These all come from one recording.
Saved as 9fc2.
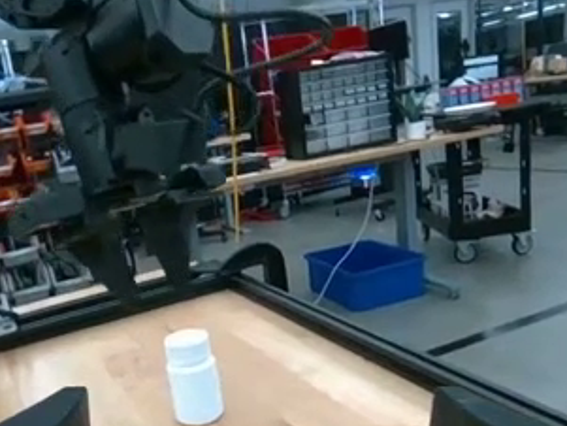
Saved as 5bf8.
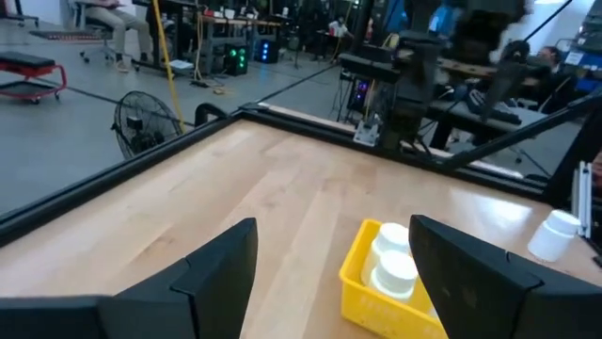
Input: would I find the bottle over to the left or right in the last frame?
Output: Right.
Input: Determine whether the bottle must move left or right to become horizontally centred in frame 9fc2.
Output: Right.
